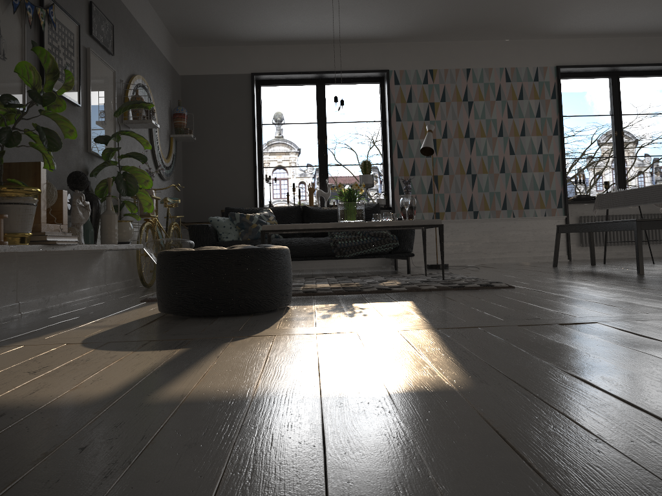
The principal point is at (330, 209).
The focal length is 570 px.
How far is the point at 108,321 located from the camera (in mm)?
2846

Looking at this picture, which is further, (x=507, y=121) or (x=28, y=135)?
(x=507, y=121)

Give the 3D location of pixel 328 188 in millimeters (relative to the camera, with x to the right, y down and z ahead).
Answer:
(-39, -267, 7600)

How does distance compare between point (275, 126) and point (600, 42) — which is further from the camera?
point (275, 126)

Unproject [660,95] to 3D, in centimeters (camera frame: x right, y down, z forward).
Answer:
(2293, -792, 3982)

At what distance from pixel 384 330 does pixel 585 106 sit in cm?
4188

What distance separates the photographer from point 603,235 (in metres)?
7.82

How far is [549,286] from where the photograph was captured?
3911 millimetres

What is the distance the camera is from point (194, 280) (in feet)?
9.18

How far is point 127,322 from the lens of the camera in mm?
2741

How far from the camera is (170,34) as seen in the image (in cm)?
710

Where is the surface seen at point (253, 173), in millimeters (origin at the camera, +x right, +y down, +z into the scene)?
(-1009, -465, 7473)

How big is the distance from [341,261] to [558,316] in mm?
5349

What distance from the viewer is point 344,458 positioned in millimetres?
925

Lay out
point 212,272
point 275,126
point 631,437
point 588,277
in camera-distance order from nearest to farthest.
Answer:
1. point 631,437
2. point 212,272
3. point 588,277
4. point 275,126

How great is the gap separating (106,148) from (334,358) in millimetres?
3367

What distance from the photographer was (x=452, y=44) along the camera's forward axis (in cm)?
770

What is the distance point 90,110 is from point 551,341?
3.71m

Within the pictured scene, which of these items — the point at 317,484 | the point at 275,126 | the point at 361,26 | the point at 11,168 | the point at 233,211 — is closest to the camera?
the point at 317,484

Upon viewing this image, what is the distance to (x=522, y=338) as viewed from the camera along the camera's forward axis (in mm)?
1939

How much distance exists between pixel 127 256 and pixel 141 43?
2.23m

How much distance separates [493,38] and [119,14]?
189 inches

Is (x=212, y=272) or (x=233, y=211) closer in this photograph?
(x=212, y=272)
